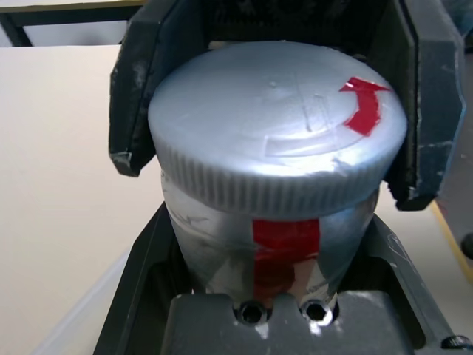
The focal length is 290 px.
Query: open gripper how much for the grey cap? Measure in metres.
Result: 0.06 m.
